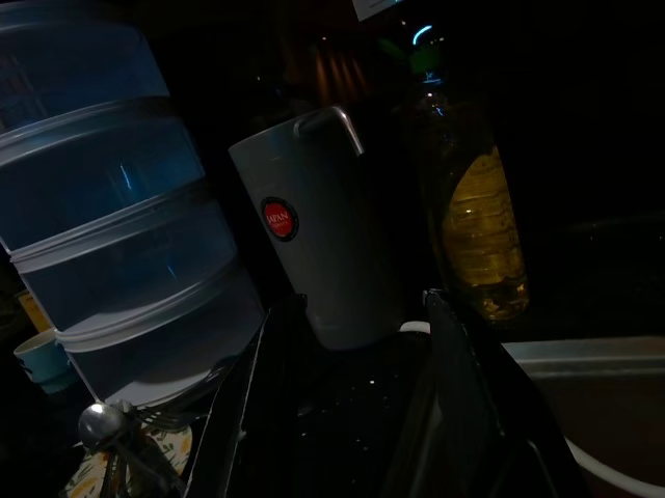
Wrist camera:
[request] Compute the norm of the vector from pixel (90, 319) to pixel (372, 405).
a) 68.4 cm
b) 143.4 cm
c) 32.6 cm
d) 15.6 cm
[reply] c) 32.6 cm
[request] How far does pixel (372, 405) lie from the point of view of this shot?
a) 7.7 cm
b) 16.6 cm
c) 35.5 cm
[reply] c) 35.5 cm
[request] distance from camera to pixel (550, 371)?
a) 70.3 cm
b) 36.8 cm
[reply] b) 36.8 cm
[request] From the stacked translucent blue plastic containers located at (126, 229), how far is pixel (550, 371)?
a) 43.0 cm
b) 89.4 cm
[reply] a) 43.0 cm
